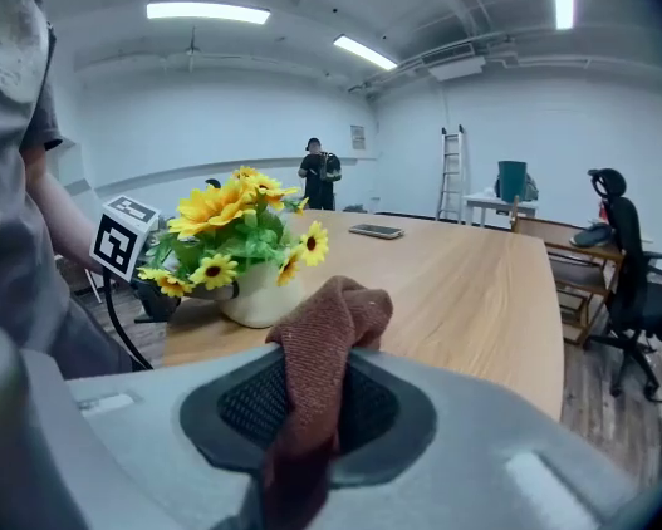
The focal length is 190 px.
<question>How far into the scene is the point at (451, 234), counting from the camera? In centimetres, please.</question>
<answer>I'd estimate 52.0 cm.</answer>
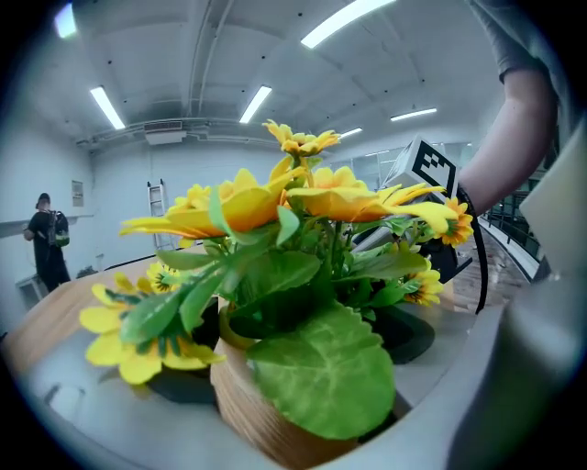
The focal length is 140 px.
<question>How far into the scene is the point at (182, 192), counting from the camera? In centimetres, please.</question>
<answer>I'd estimate 300.8 cm.</answer>
